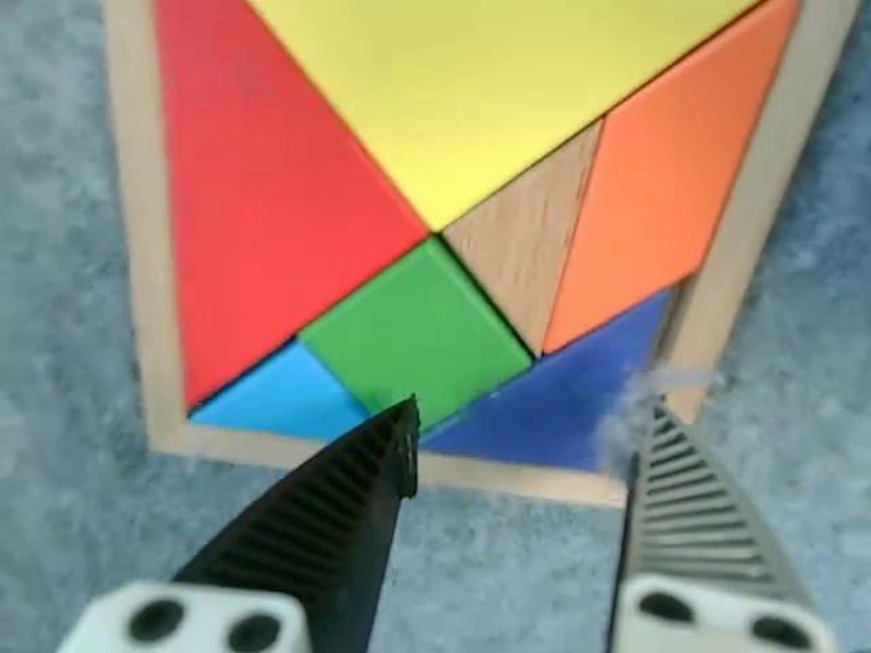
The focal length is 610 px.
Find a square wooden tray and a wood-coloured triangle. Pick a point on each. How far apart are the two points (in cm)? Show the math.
Square wooden tray: at (129, 272), depth ≈ 12.1 cm
Wood-coloured triangle: at (524, 265), depth ≈ 11.9 cm
Difference across the image ≈ 7.7 cm
Depth difference = 12.1 - 11.9 = 0.2 cm
Total distance = √(difference across the image² + depth difference²) = √(7.7² + 0.2²) = 7.7 cm
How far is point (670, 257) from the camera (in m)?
0.118
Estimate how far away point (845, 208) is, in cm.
12.2
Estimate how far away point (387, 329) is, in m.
0.126
